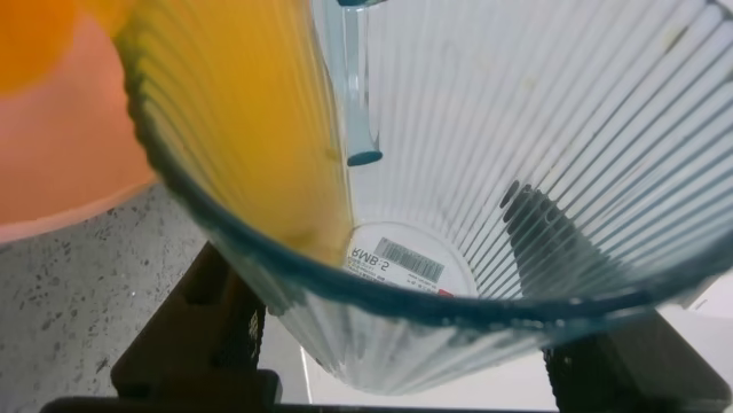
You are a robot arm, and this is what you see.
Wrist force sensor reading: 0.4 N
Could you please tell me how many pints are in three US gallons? There are 24 US pints in three US gallons.
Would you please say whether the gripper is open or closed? The gripper is open, with its dark fingers spread apart.
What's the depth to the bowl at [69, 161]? 78 mm
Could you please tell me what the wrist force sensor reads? It reads 0.4 N.
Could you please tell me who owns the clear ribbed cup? Sorry, the photo can't show that.
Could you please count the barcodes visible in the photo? There is one barcode visible.
